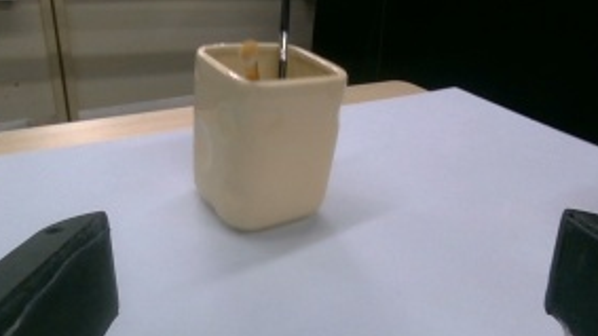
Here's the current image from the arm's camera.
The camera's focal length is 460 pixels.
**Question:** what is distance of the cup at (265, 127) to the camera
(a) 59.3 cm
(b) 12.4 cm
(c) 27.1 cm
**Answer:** (c) 27.1 cm

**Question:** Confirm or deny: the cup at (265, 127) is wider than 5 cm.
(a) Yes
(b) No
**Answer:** (a) Yes

